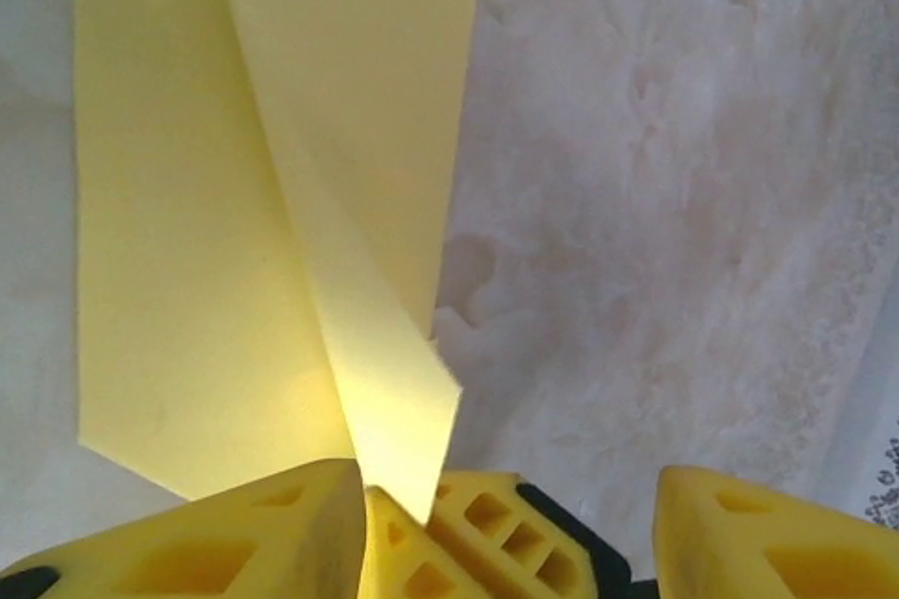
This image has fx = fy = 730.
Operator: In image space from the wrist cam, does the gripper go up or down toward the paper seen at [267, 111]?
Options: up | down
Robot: up
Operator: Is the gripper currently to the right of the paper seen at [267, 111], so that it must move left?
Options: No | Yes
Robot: Yes
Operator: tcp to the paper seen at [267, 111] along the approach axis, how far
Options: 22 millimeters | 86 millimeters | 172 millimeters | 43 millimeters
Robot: 86 millimeters
